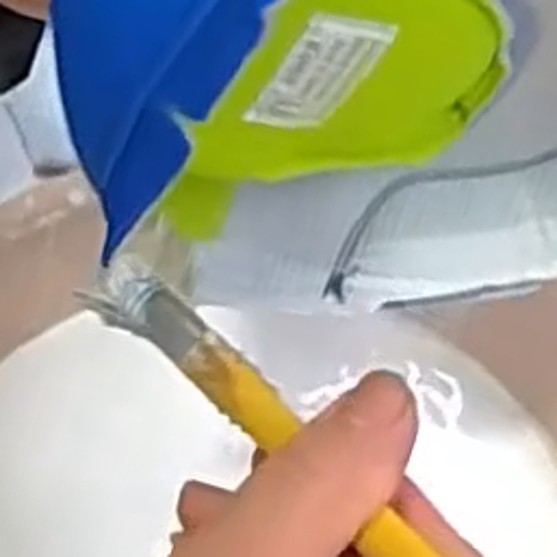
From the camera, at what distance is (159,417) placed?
483 mm

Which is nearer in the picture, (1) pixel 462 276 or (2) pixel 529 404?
(1) pixel 462 276

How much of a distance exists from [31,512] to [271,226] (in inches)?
6.57

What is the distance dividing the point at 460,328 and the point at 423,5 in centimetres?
22.6

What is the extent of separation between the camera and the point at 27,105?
0.601 metres

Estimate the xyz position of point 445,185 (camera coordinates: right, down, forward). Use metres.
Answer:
(0.046, -0.025, 0.369)

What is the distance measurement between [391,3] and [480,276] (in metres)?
0.106

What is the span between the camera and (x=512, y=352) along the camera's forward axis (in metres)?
0.497

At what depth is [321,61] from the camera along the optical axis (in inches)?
11.66

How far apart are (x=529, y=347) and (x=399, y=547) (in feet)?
0.795

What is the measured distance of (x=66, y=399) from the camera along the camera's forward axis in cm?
47.9

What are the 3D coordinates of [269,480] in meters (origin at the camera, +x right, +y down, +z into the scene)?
(-0.002, 0.041, 0.262)

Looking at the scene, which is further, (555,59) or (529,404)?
(529,404)

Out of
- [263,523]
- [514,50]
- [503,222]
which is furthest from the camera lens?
[503,222]

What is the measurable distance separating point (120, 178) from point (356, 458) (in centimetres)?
8.7

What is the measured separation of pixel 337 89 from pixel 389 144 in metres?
0.042

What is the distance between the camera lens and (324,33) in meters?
0.291

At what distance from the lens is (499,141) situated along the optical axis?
0.362m

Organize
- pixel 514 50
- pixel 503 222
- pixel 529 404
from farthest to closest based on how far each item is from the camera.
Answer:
pixel 529 404 → pixel 503 222 → pixel 514 50

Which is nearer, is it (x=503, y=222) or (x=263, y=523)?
(x=263, y=523)

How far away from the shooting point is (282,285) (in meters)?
0.367

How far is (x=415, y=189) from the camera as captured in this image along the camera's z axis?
369 mm

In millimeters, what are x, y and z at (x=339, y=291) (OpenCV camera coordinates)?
(17, 4, 370)
